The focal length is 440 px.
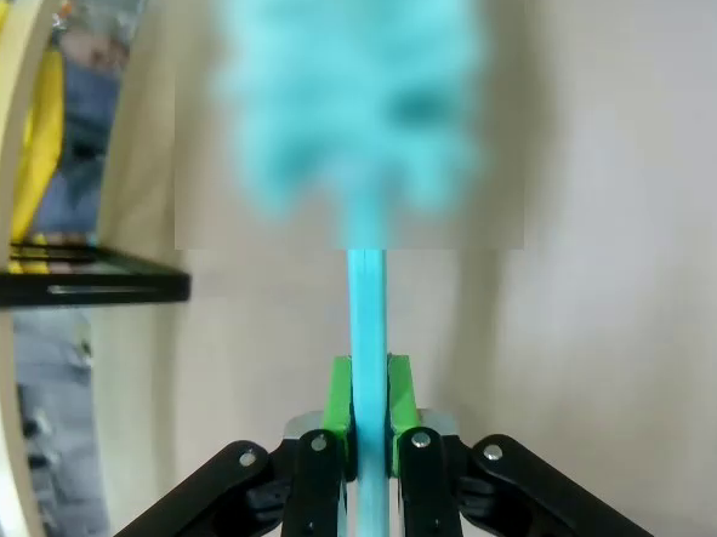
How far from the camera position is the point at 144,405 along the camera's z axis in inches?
15.03

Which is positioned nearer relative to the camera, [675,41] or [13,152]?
[675,41]

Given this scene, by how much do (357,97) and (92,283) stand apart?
0.845 ft

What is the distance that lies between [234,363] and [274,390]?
0.138 feet

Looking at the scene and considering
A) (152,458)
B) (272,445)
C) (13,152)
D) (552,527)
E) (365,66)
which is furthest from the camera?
(152,458)

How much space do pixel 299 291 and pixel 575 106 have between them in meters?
0.188

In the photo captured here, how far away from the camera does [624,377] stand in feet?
0.547

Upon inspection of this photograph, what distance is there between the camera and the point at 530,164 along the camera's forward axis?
19.5cm

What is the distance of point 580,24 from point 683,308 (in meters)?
0.147

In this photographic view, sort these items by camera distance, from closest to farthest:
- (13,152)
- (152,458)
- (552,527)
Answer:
(552,527) → (13,152) → (152,458)

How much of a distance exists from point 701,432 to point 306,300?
0.227 meters

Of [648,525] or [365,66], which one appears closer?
[365,66]

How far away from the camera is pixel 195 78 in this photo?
34.6 cm

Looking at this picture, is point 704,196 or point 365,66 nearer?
point 365,66

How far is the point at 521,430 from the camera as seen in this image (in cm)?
19.2

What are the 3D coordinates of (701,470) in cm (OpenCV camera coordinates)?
(15.6, 9.1, 14.0)

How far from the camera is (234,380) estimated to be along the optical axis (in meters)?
0.301

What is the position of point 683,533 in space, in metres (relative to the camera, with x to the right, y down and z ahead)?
(0.155, 0.126, 0.140)

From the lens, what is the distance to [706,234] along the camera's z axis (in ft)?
0.488

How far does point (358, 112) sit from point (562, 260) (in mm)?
129

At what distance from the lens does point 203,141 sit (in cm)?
33.1

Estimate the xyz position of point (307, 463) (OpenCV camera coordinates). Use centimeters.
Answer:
(-1.2, 4.5, 9.5)

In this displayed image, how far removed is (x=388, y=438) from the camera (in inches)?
4.71
